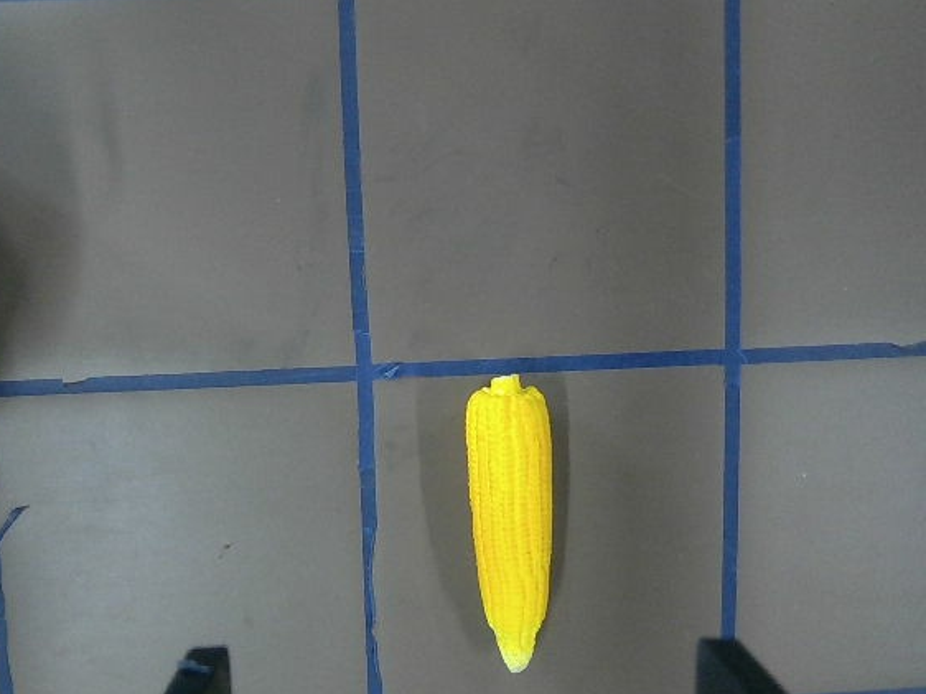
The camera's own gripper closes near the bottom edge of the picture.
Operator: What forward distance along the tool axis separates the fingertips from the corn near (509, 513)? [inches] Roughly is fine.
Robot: The corn near (509, 513) is 11 in ahead.
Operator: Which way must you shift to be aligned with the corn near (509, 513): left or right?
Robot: Right, I think.
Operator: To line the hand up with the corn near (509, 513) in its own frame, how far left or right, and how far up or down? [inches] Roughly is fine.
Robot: Move 2 in right and 2 in down.
